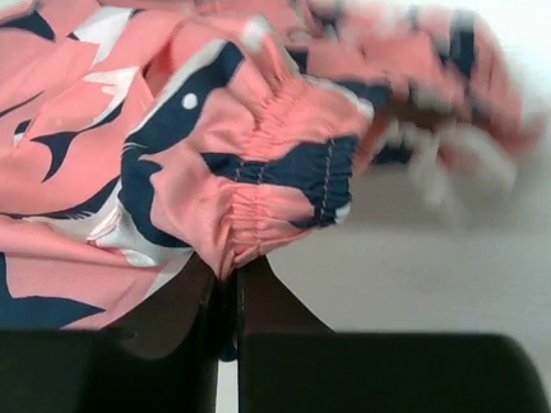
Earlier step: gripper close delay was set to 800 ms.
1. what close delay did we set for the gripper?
The gripper close delay was set to 800 ms.
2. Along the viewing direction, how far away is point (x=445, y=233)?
394 millimetres
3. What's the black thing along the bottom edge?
the gripper's fingers
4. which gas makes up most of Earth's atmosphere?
Nitrogen makes up most of Earth's atmosphere.
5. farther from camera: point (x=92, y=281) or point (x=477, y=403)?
point (x=92, y=281)
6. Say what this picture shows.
A wrist camera view of a gripper holding some patterned cloth over a light surface.
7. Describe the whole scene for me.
A black gripper at the bottom edge is pinching a piece of coral pink fabric with a navy and white print. The cloth has a gathered, stitched band and spreads across the left and top of the view. The background is a plain pale surface, and the far end of the cloth is blurry.
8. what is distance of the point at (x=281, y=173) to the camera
115 millimetres
